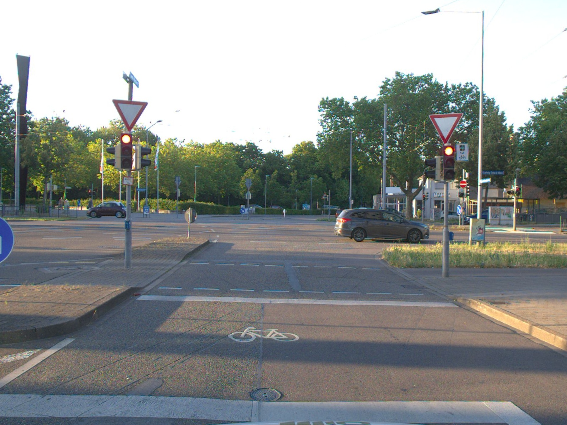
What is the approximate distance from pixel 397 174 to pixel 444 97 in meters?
12.1

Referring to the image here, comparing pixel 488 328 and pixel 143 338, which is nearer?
pixel 143 338

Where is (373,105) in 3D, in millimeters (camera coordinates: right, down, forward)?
(11283, -12762, 71281)

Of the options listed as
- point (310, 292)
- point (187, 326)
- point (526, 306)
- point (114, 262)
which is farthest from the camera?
point (114, 262)

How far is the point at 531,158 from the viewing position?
6750cm

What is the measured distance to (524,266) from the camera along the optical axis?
1641cm

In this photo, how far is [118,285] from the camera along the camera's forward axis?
11.1 meters

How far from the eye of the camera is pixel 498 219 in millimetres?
48145

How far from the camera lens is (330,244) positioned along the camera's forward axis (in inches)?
964

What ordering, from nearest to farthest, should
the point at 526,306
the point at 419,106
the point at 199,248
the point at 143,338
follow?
the point at 143,338
the point at 526,306
the point at 199,248
the point at 419,106

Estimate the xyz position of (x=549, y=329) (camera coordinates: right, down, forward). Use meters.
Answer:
(3.42, 1.44, 7.30)

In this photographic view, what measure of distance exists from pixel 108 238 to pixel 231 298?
646 inches

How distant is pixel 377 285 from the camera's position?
12606 mm

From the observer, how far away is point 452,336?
24.0ft

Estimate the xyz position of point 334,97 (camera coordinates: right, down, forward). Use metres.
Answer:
(6.09, -13.03, 68.12)

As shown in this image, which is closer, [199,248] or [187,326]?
[187,326]

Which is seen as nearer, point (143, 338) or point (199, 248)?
point (143, 338)

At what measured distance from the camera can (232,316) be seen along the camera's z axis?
8.44 m

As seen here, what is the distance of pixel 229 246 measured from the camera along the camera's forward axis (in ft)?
72.9

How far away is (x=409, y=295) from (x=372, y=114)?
2274 inches

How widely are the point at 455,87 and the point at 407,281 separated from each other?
60682 millimetres

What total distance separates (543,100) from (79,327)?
76945mm

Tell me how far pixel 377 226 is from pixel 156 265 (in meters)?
14.0
